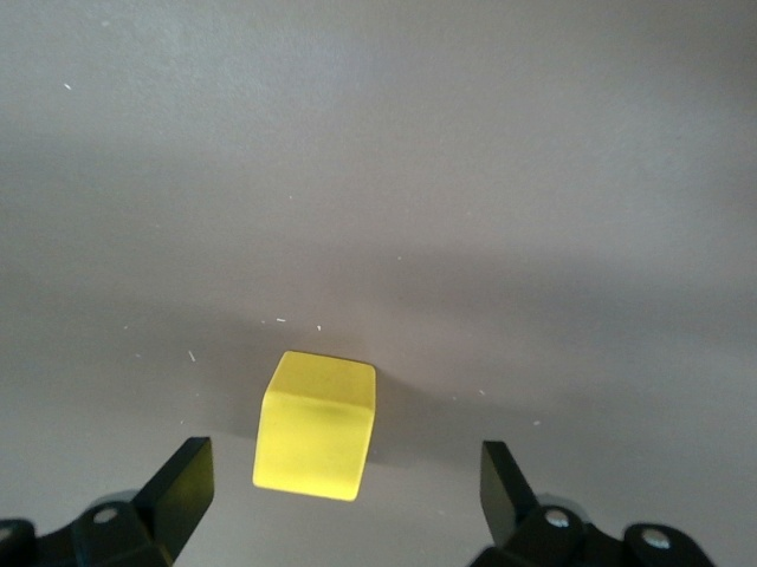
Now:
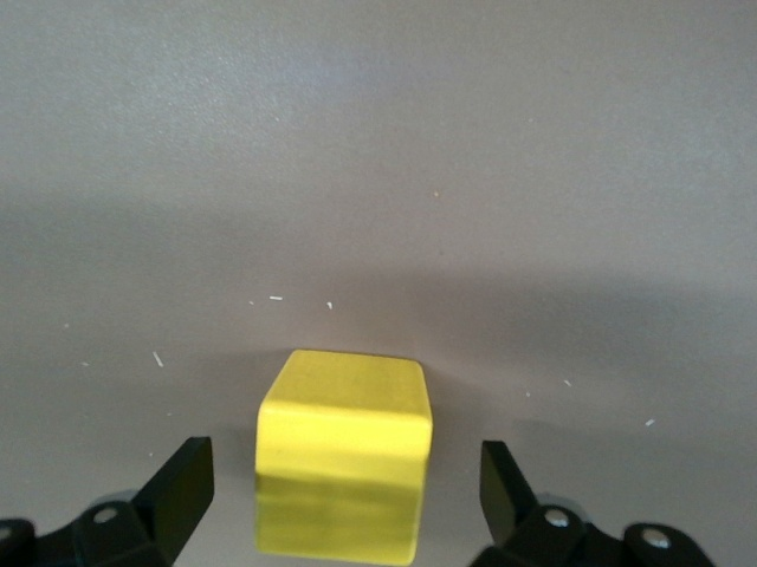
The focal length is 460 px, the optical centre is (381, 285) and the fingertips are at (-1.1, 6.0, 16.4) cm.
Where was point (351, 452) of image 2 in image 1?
[322, 428]
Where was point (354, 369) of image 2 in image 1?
[327, 369]
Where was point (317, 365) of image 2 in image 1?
[302, 365]
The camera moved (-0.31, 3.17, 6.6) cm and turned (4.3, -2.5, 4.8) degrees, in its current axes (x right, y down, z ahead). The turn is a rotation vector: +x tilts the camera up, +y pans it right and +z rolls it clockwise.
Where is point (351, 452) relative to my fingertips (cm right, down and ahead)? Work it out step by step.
In image 1: (322, 428)
Lens distortion: small
Corrected for the turn = (322, 428) rotated by (-4.3, 2.5, -4.8) degrees = (355, 470)
Disparity in y = 470 − 452 = 18 px
Pixels from centre = 470 − 285 = 185 px
Depth = (focal length × move down − pixels from centre × move ahead) / disparity = (460 × 3.17 − 185 × 6.6) / 18 = (1458.2 − 1221) / 18 = 237.2 / 18 = 13.2 cm
Right of the camera = (x − centre x) × depth / focal length = (351 − 381) × 13.2 / 460 = -0.9 cm
Down from the camera = (y − centre y) × depth / focal length = (452 − 285) × 13.2 / 460 = 4.8 cm
From the fingertips = (right, down, depth) − fingertips = (-0.9, 4.8, 13.2) − (-1.1, 6.0, 16.4) = (0.2, -1.2, -3.2) cm
Would the fingertips close on that exact spot? maybe
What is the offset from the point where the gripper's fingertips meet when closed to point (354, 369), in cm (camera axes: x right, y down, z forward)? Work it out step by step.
In image 1: (327, 369)
Lens distortion: small
Corrected for the turn = (327, 369) rotated by (-4.3, 2.5, -4.8) degrees = (355, 408)
Disparity in y = 408 − 369 = 39 px
Pixels from centre = 408 − 285 = 123 px
Depth = (focal length × move down − pixels from centre × move ahead) / disparity = (460 × 3.17 − 123 × 6.6) / 39 = (1458.2 − 811.8) / 39 = 646.4 / 39 = 16.6 cm
Right of the camera = (x − centre x) × depth / focal length = (354 − 381) × 16.6 / 460 = -1.0 cm
Down from the camera = (y − centre y) × depth / focal length = (369 − 285) × 16.6 / 460 = 3.0 cm
From the fingertips = (right, down, depth) − fingertips = (-1.0, 3.0, 16.6) − (-1.1, 6.0, 16.4) = (0.1, -3.0, 0.2) cm
Would the fingertips close on that exact spot? no
